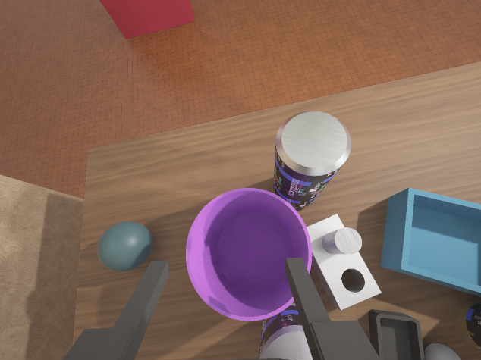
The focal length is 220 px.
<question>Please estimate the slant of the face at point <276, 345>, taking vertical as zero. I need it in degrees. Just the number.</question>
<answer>32</answer>
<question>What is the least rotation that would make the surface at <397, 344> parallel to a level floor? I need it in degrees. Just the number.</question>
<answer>0</answer>
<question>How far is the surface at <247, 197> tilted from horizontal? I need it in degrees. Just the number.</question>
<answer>89</answer>
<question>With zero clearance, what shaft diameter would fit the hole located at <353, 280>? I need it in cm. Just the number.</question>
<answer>2</answer>
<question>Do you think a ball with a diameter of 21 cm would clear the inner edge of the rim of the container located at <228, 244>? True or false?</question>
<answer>false</answer>
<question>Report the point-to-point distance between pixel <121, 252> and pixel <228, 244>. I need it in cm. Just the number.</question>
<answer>12</answer>
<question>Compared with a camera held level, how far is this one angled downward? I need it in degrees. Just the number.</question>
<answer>70</answer>
